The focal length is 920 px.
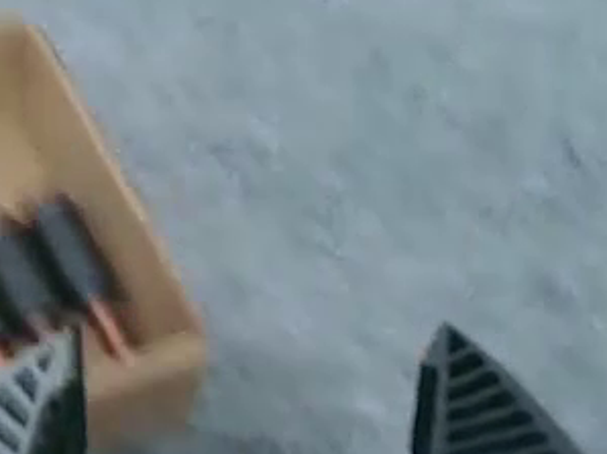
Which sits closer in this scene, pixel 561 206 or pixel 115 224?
pixel 115 224

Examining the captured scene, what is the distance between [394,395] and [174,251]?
0.282 ft

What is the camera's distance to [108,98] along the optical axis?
35.5 cm

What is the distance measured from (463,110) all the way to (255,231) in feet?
0.41

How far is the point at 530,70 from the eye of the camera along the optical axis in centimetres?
43.3

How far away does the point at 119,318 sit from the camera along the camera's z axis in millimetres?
273

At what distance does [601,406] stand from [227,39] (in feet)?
0.68

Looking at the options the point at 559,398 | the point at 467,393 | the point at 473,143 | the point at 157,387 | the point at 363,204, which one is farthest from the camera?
the point at 473,143

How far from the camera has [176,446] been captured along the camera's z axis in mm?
263

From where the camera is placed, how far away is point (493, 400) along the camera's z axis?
111 millimetres

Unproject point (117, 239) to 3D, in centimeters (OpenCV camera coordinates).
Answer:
(-5.8, 0.4, 28.3)

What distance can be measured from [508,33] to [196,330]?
267 millimetres

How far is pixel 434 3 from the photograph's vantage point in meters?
0.45

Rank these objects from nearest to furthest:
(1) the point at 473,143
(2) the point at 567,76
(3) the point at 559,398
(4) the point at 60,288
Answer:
(4) the point at 60,288 < (3) the point at 559,398 < (1) the point at 473,143 < (2) the point at 567,76

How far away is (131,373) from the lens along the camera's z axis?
23.0 cm

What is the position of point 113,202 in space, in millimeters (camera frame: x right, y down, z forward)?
(-59, -8, 281)

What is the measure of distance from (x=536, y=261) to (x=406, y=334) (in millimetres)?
67

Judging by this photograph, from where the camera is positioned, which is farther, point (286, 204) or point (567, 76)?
point (567, 76)

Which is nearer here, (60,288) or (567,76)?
(60,288)

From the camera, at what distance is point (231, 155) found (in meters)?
0.35

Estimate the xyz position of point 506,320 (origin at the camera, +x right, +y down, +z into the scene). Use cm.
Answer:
(6.8, 3.2, 32.8)

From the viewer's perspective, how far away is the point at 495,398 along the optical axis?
111mm
